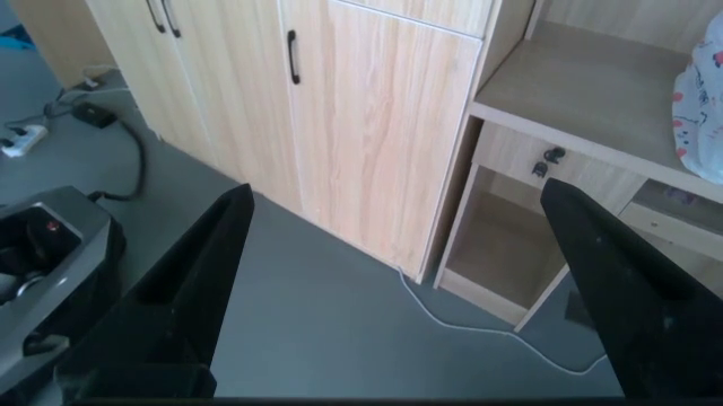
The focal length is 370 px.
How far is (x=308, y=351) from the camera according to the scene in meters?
0.959

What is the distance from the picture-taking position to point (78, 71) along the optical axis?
4.946ft

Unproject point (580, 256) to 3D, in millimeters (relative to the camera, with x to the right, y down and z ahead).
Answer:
(64, 14, 107)

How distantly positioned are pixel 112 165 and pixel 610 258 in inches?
60.02

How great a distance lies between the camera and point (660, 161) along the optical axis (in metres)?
0.550

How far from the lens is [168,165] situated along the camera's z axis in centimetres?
129.9

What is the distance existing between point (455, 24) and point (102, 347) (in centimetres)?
62.0

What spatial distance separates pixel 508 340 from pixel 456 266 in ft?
0.791

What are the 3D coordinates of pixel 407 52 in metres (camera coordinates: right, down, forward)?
(0.082, -0.273, 0.636)

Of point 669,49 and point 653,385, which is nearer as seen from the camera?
point 653,385

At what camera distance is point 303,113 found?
2.819 ft

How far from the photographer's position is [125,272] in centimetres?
105.0

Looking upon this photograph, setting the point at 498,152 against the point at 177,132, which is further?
the point at 177,132

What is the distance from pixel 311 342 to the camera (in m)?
0.973

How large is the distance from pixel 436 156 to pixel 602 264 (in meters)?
0.664

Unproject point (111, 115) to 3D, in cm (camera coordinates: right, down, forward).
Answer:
(-95.1, -36.5, 140.8)

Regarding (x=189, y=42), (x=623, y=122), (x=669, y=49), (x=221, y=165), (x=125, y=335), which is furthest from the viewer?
(x=221, y=165)

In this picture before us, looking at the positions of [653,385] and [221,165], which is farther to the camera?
[221,165]

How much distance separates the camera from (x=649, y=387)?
0.081 metres

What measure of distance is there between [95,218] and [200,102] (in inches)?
16.15

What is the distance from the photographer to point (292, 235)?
116.9 centimetres

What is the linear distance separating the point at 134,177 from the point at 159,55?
0.460 metres

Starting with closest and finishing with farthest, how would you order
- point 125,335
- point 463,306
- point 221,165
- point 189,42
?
1. point 125,335
2. point 189,42
3. point 463,306
4. point 221,165
